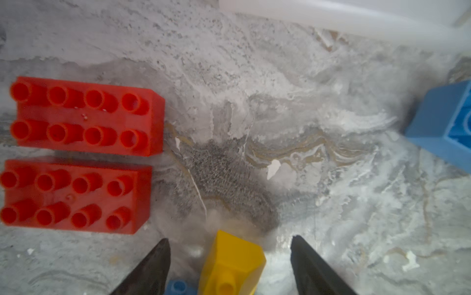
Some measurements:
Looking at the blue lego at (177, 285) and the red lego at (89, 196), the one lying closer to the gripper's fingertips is the blue lego.
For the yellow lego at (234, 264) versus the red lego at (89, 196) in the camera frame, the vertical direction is down.
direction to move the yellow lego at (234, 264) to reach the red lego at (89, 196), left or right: left
